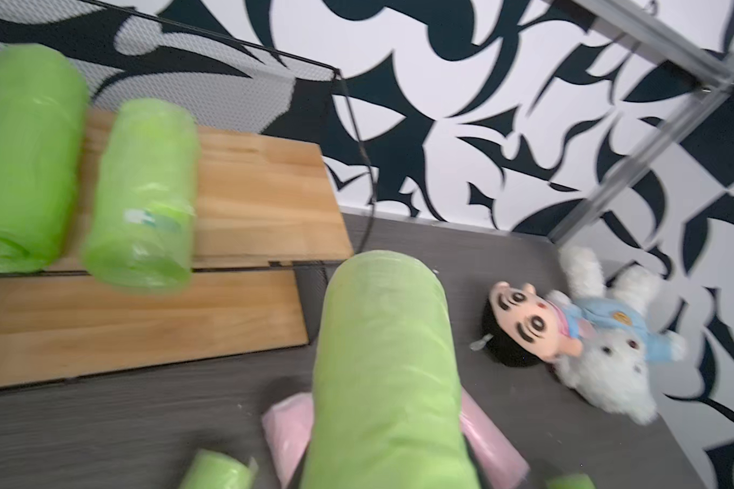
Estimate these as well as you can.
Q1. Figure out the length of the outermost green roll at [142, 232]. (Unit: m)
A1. 0.141

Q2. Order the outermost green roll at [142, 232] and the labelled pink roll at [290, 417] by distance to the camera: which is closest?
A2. outermost green roll

